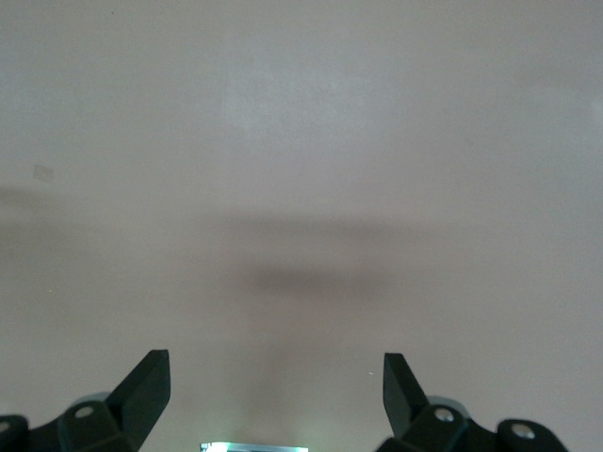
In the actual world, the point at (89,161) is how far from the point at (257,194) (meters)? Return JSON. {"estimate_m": 0.263}
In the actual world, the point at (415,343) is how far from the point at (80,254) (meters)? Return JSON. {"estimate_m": 0.574}
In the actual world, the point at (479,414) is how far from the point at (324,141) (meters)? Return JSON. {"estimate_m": 0.553}
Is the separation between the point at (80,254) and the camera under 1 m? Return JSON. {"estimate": true}
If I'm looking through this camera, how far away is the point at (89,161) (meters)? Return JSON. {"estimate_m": 0.556}
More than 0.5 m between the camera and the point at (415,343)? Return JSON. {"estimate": true}
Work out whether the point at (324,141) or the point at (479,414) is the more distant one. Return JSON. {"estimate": "point at (479,414)"}
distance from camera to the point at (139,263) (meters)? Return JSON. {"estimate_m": 0.589}
